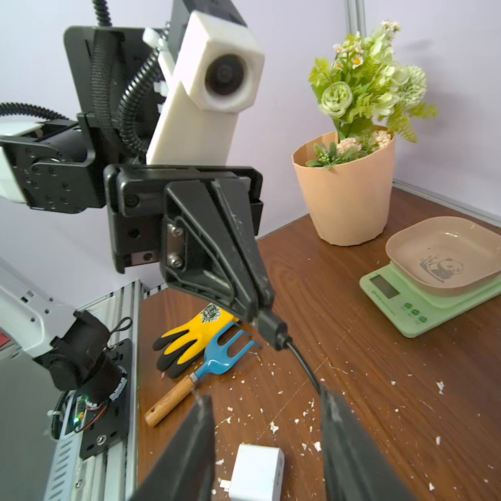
- Looking at the image, is the scale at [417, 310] situated on the gripper's left or right?
= right
- How would the gripper need to translate, in its own coordinates, for its tips to touch the white charger block in cm? Positive means left and up and forward.
= [0, -26, 12]
- would 51 cm of forward travel leave the gripper short of the scale
= nope
